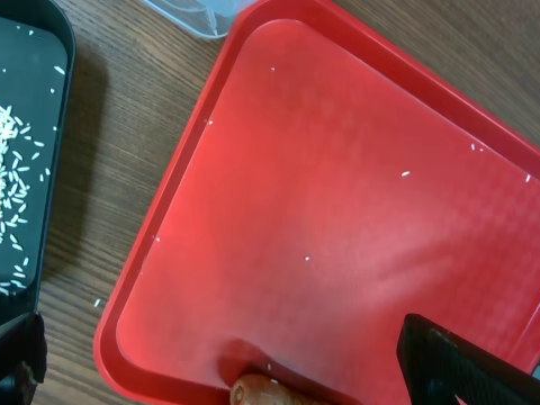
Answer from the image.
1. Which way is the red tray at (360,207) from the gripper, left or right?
right
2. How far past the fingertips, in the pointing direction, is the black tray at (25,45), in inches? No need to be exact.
6 inches
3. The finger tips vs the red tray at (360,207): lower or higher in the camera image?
lower
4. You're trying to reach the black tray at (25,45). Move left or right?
left
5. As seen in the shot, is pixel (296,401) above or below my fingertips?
below
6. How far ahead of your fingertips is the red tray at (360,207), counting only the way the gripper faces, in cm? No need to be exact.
18 centimetres
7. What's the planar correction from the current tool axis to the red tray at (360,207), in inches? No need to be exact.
4 inches right, 2 inches down
